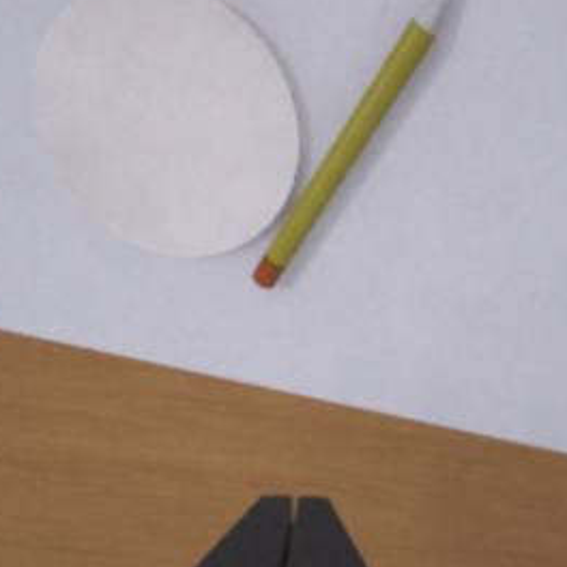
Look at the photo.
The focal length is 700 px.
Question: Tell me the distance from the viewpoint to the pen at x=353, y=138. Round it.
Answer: 0.25 metres

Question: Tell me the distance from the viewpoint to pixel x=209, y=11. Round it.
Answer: 0.25 metres

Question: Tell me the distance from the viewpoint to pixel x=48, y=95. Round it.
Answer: 0.27 metres

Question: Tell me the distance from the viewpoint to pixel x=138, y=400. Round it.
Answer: 0.33 metres

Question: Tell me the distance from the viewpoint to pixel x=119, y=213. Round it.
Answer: 0.29 metres

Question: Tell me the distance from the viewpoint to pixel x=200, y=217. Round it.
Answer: 0.28 metres

